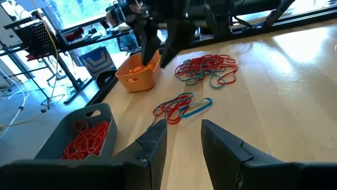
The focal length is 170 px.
- To grab the orange basket at (x=138, y=75), do I steer left or right?
= left
- Project the fingertip-to-orange basket at (x=138, y=75) vector onto the approach axis: how long is it? (in cm)
= 33.3
